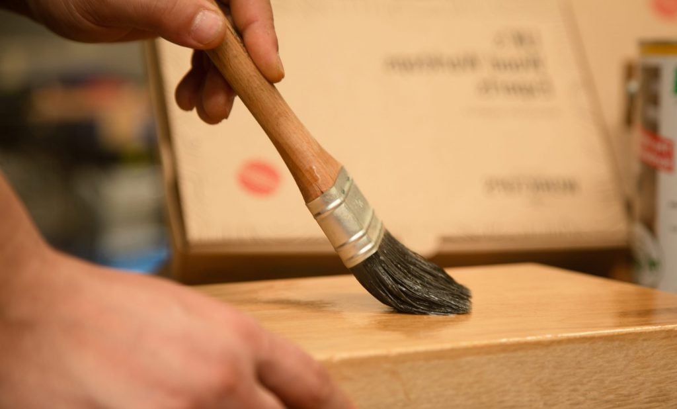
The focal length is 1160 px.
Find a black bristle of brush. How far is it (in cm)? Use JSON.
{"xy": [411, 282], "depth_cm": 51.9}
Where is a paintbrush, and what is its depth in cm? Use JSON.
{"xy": [340, 200], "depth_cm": 50.7}
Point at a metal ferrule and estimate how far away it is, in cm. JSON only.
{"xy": [348, 221], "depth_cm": 50.6}
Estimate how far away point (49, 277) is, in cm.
38.2
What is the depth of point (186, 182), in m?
0.666
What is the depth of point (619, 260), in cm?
74.6
